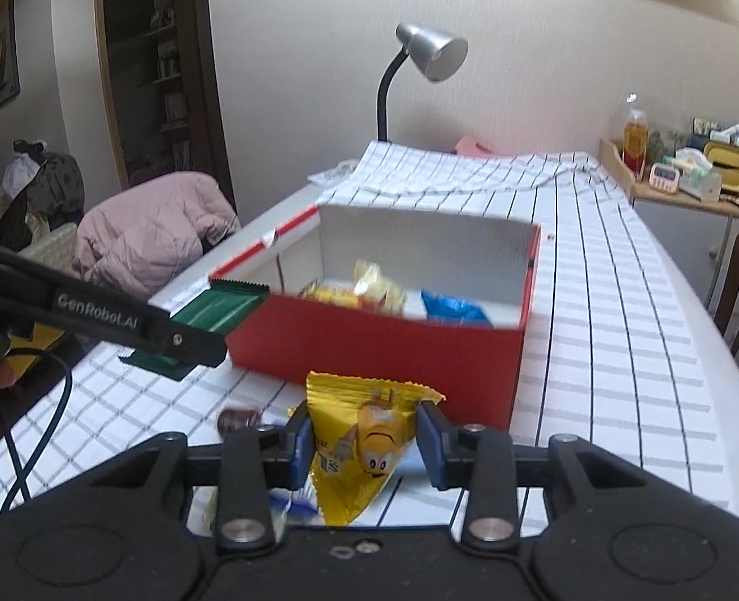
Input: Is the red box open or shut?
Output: The red box is open at the top.
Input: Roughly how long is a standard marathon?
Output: About 42 kilometres
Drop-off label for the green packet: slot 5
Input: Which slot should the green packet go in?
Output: The green packet should go in slot 5.
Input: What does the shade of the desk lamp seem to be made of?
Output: Silver-coloured metal
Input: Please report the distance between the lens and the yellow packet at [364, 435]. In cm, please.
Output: ~12.7 cm
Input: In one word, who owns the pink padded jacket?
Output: Unknown
